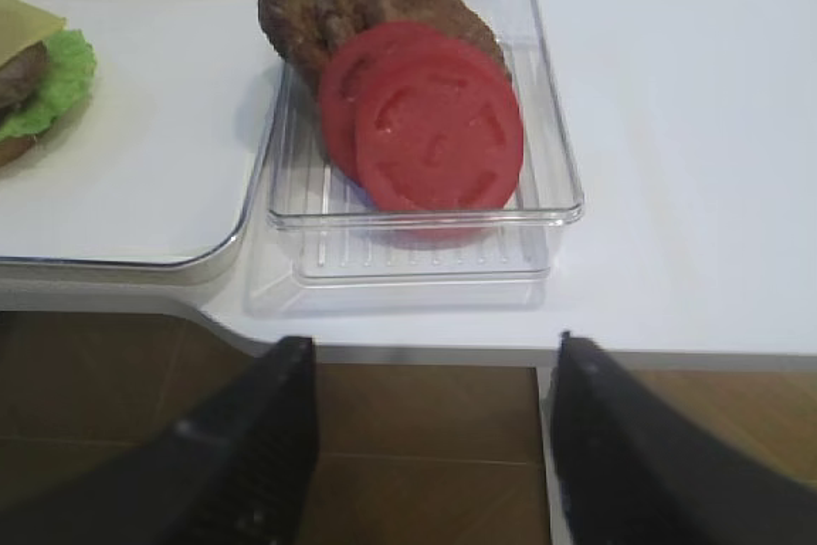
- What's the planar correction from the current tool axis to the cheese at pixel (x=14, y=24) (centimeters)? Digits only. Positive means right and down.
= (-21.2, -4.2)
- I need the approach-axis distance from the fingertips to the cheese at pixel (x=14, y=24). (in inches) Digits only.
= 10.4
